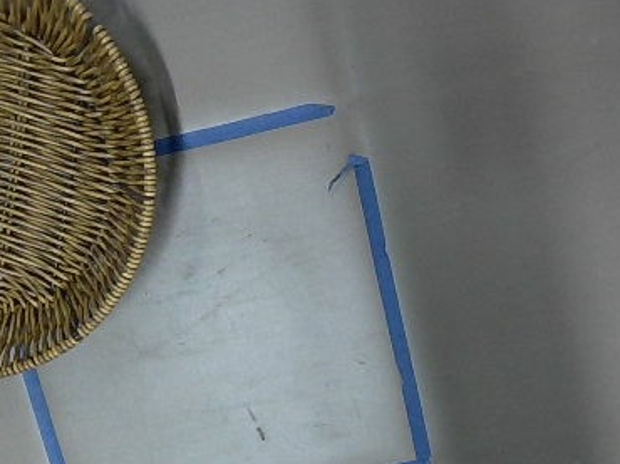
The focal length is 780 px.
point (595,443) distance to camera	49.4 centimeters
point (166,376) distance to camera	50.4 centimeters
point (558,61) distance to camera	45.6 centimeters
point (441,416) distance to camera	49.6 centimeters
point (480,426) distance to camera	49.6 centimeters
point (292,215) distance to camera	48.2 centimeters
